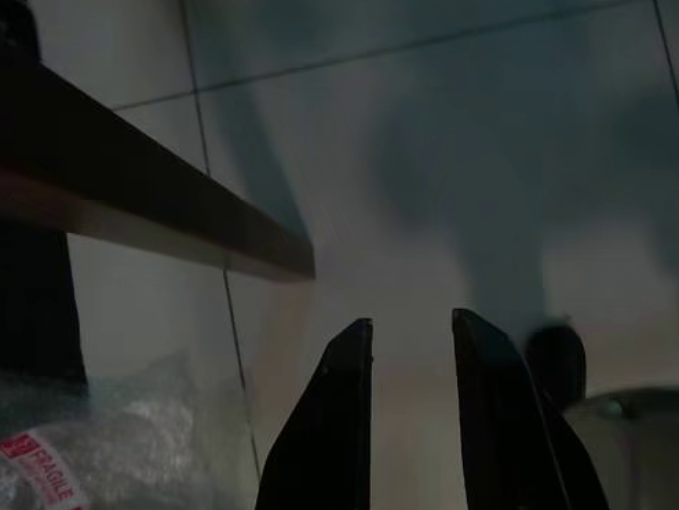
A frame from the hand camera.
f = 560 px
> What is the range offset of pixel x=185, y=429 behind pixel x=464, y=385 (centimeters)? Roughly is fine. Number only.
50
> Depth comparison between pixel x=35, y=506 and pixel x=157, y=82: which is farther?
pixel x=157, y=82
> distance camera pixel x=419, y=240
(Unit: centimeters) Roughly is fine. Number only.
61
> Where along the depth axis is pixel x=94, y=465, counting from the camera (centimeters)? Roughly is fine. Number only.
57
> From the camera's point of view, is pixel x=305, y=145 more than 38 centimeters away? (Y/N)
Y.
